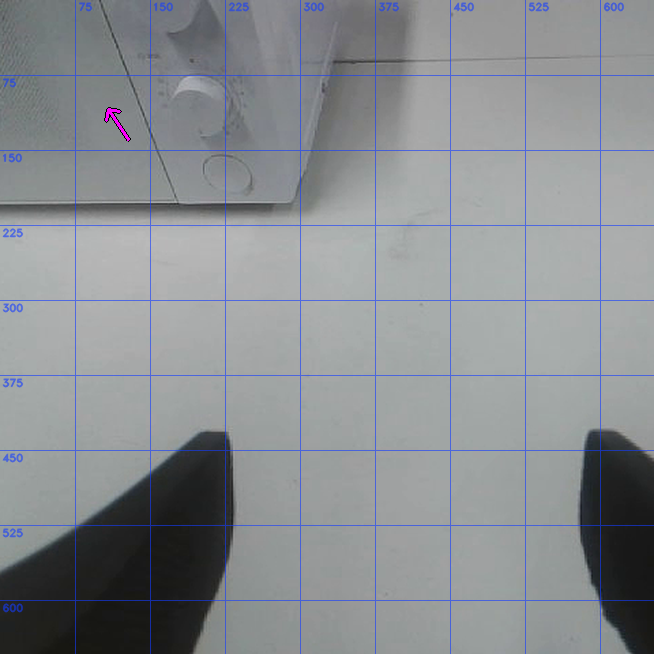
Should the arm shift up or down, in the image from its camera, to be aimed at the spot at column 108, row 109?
It's up.
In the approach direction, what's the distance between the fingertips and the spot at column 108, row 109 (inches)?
That'd be 15.6 inches.
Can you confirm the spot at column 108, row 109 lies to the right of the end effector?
No
